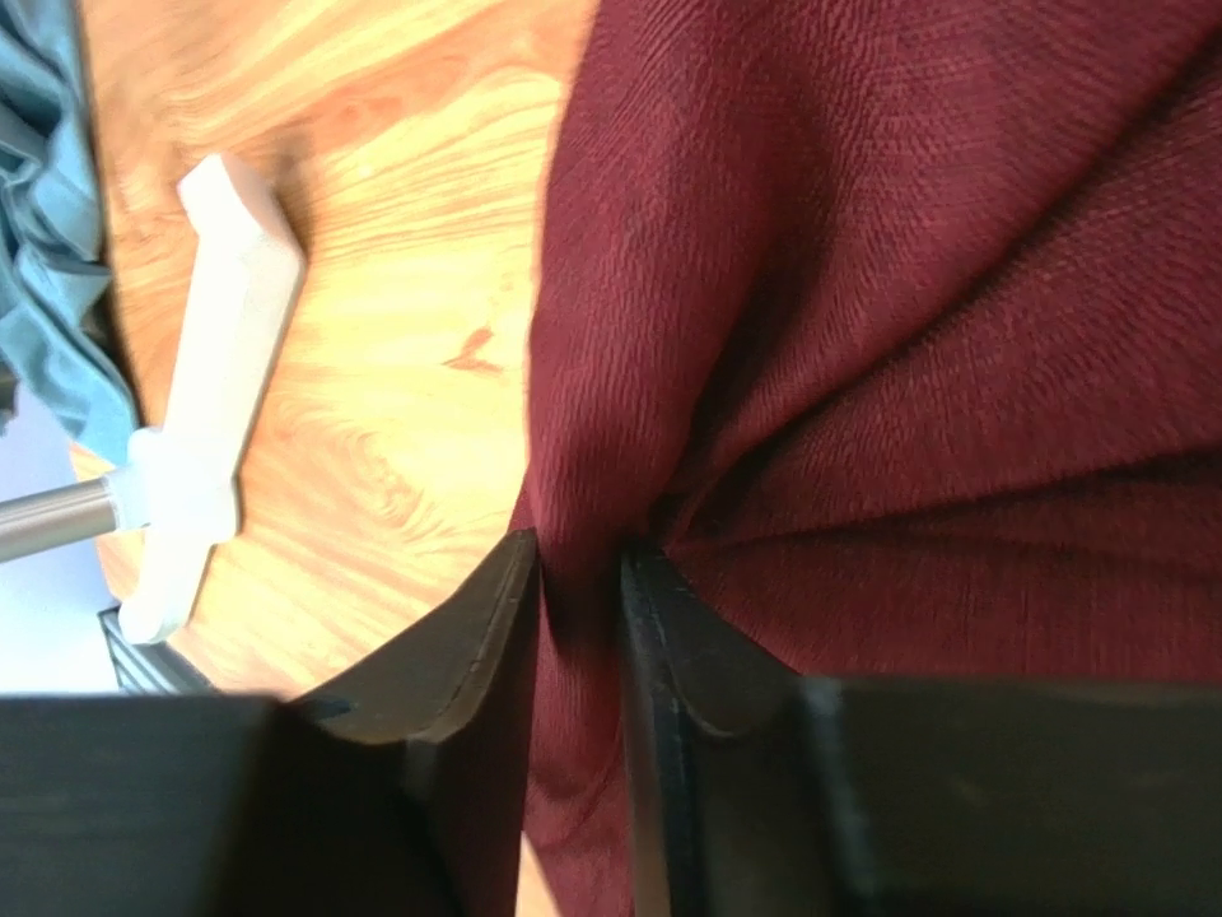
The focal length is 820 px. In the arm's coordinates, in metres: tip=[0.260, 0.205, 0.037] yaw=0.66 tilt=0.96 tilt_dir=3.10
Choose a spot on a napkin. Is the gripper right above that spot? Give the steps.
Napkin: pixel (861, 255)
Going straight down, the gripper lands at: (657, 517)
Offset right in the image ≈ 0.046 m
Offset up in the image ≈ 0.054 m
Image right, in the arm's axes = (cos(yaw), sin(yaw)) = (cos(0.66), sin(0.66)) = (0.790, 0.613)
Image up, in the arm's axes = (-sin(yaw), cos(yaw)) = (-0.613, 0.790)
Move = offset right × image right + offset up × image up = 0.046 × (0.790, 0.613) + 0.054 × (-0.613, 0.790) = (0.003, 0.071) m
New position = tip + move = (0.260, 0.205) + (0.003, 0.071) = (0.263, 0.276) m
Distance to move = √(0.003² + 0.071²) = 0.071 m
Lined up (within 0.02 m)? 0.071 ≥ 0.02, so no
